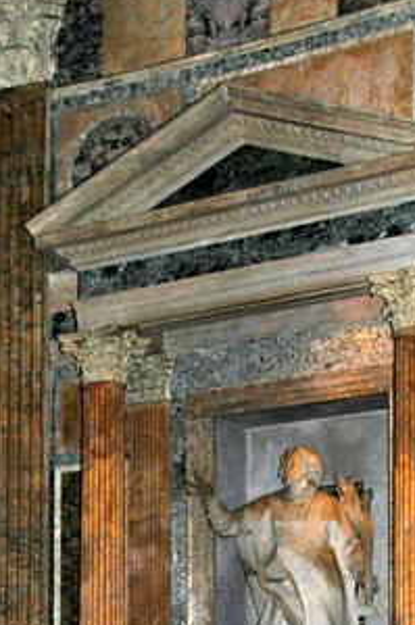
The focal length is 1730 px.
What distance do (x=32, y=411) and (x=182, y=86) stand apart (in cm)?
313

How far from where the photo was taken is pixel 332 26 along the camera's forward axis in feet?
47.7

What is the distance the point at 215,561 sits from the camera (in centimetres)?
1436

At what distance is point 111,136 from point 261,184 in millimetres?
2248

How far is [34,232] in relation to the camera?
14.9 meters

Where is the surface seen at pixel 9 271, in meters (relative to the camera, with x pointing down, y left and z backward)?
(-0.36, 1.76, -15.36)

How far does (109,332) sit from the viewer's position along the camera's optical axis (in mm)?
14439

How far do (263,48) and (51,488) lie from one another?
419 centimetres

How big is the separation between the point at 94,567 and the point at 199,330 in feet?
7.23

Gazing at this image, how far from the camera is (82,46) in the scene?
15845mm

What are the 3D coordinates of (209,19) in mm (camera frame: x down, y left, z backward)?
(-2555, -15, -15264)

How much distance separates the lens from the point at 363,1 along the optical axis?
1443cm

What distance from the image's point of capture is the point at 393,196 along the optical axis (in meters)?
13.0

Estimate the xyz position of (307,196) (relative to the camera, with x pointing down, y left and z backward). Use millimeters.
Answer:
(-886, -767, -13371)

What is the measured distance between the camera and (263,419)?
14.8 metres

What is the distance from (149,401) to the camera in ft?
48.2

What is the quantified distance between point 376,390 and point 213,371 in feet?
5.18

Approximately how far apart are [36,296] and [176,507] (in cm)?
230
